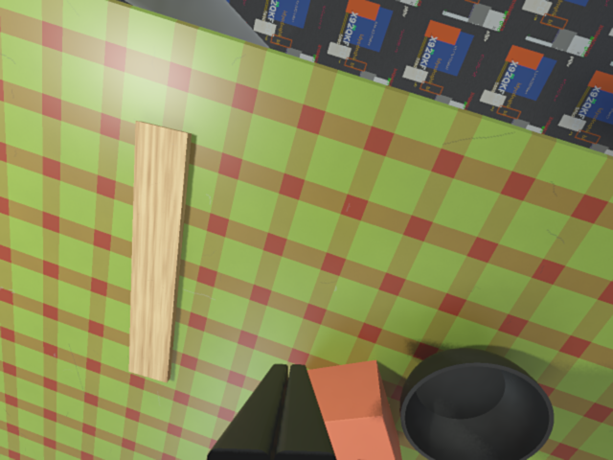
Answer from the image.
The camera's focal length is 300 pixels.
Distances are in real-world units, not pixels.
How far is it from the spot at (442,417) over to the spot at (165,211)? 0.24 metres.
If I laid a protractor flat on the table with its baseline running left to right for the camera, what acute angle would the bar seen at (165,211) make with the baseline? 77°.
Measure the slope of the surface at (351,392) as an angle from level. 90°.
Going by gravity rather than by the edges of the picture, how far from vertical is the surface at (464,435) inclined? 34°.
